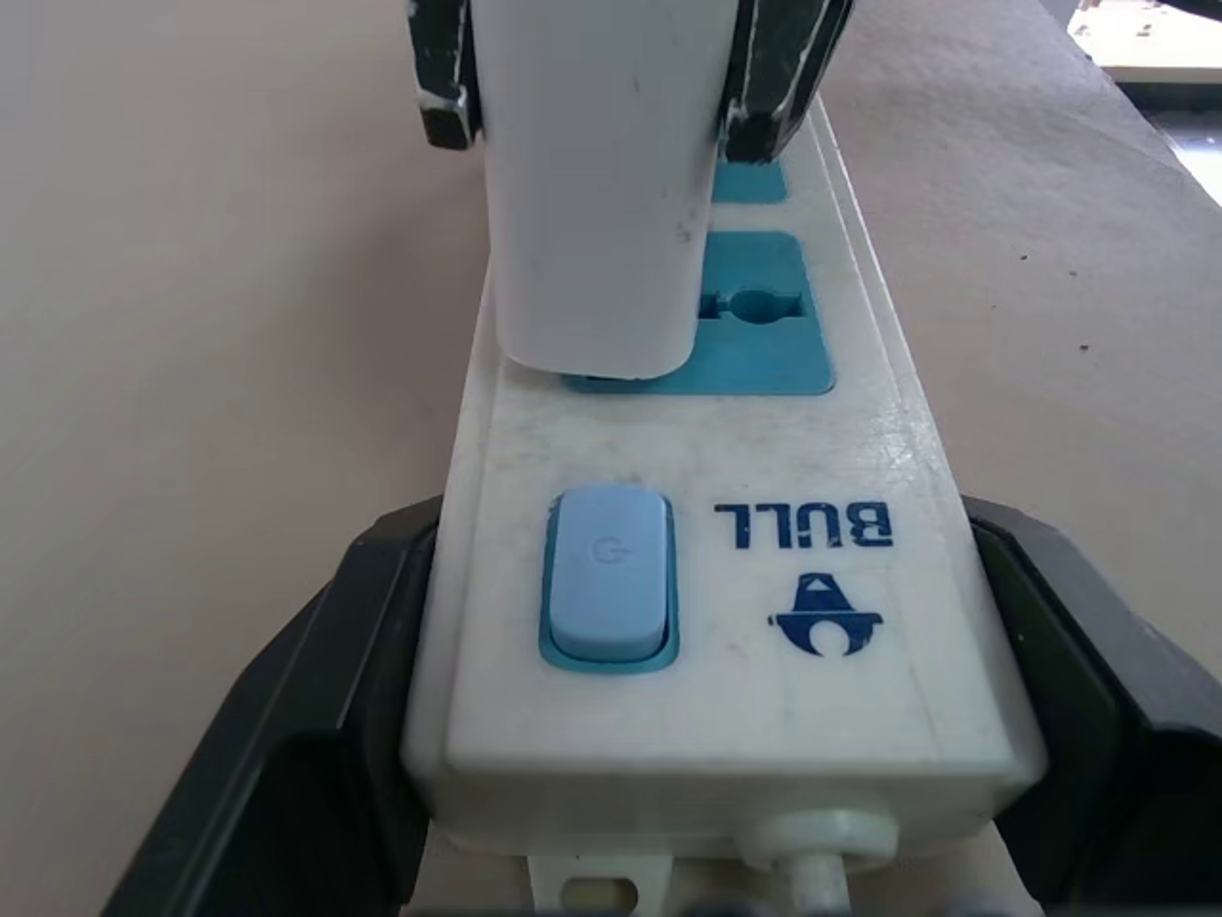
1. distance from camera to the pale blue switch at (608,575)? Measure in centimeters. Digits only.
7.4
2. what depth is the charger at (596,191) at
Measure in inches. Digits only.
3.0
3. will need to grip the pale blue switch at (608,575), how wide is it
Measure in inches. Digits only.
0.5
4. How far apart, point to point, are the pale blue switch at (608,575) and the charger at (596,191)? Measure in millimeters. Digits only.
38
